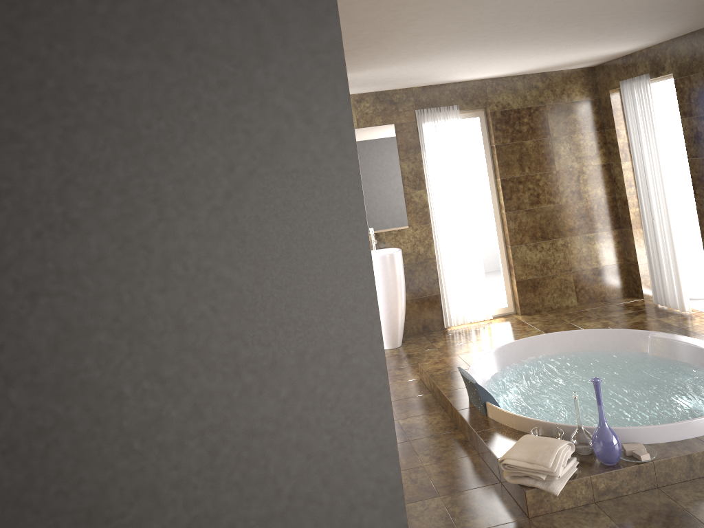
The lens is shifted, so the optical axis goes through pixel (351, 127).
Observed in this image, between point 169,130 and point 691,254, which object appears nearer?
point 169,130

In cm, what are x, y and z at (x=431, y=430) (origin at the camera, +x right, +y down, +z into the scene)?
(51, 195, 383)

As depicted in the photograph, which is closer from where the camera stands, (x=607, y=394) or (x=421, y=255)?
(x=607, y=394)

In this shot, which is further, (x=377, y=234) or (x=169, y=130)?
(x=377, y=234)

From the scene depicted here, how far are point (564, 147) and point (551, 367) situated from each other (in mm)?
2658

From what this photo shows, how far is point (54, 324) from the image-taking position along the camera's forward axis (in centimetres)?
201

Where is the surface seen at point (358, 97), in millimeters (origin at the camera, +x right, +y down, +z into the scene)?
(67, -310, 6125)

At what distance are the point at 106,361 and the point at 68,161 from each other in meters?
0.69

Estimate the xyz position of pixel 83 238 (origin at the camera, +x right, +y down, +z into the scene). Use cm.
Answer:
(-92, 38, 204)

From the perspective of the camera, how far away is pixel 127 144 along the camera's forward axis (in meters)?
2.09

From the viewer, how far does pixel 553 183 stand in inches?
250

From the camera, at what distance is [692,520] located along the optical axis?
262 cm

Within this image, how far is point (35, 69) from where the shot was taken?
207 cm

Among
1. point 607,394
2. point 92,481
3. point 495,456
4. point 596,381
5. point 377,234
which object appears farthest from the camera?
point 377,234

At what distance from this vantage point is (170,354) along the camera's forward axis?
6.72 feet

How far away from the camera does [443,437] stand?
3706 mm

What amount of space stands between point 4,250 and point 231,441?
39.8 inches

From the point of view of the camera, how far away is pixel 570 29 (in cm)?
420

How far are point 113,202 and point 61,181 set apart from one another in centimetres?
19

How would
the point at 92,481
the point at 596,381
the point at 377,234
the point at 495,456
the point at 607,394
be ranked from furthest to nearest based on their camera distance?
the point at 377,234, the point at 607,394, the point at 495,456, the point at 596,381, the point at 92,481

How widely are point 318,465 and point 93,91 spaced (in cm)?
153

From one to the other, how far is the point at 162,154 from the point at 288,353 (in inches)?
32.8

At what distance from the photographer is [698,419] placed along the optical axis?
3.08 m
